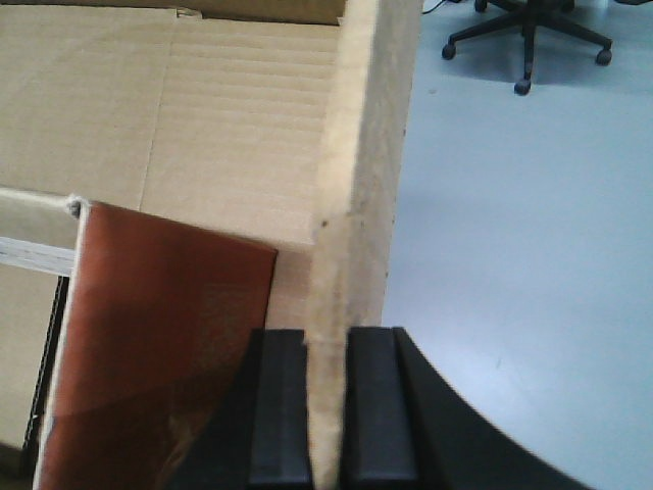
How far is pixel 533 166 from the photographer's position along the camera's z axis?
3.540 feet

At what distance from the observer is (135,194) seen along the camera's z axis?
0.311m

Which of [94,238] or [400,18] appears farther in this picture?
[94,238]

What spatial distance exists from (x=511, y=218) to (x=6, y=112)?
3.137ft

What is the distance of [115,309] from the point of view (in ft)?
0.595

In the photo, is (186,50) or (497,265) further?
(497,265)

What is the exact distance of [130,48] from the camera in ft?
1.082

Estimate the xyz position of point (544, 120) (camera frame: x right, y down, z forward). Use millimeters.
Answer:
(468, -231, 1093)

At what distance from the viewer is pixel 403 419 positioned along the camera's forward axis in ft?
0.269

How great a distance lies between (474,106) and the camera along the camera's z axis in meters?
1.118

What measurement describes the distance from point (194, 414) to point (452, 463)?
22.1 centimetres

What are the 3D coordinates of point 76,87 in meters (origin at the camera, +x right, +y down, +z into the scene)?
(-0.164, -0.092, 0.333)

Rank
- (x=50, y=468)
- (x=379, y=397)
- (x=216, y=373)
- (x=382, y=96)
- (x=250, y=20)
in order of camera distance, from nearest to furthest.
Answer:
(x=379, y=397)
(x=382, y=96)
(x=50, y=468)
(x=216, y=373)
(x=250, y=20)

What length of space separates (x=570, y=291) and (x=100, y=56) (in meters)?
1.148

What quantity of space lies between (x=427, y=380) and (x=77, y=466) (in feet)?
0.494

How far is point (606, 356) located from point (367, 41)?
134.9 centimetres

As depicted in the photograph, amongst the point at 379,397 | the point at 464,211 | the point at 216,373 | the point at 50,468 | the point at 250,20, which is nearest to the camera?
the point at 379,397

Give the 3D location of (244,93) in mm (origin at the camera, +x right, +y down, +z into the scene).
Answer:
(-50, -82, 308)

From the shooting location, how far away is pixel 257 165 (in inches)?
11.74

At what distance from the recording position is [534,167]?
3.540 ft

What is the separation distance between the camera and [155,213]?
0.306 m

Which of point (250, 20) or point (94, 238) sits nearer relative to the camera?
point (94, 238)

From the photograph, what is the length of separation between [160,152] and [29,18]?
0.479 feet
